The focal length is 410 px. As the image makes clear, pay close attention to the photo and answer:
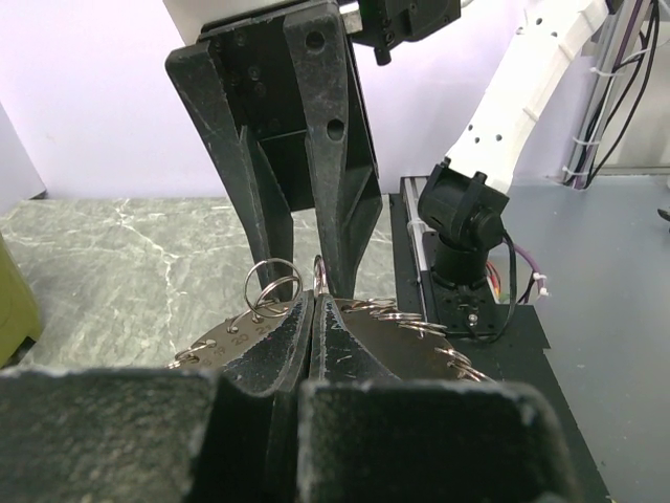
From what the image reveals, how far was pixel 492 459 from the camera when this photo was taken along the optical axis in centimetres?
3.0

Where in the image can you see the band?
(419,351)

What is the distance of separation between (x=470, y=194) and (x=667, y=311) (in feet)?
0.92

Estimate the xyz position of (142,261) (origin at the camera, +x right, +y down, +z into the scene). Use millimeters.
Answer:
(-281, 11, 601)

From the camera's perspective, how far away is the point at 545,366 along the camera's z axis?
413mm

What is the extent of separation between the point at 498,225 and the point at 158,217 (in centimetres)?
54.9

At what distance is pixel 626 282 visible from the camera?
50.8 cm

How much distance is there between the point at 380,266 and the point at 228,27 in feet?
1.41

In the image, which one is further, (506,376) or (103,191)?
(103,191)

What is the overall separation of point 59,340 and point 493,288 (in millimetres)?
532

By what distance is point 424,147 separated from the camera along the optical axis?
72.5cm

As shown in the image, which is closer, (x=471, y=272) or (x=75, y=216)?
(x=471, y=272)

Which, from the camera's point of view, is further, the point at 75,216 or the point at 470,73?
the point at 75,216

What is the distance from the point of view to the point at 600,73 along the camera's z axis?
23.89 inches

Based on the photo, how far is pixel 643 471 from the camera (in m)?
0.33

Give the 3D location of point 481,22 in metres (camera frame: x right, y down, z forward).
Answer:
(0.218, -0.342, 0.600)

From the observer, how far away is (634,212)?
0.63 m

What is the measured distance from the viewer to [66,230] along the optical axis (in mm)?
683
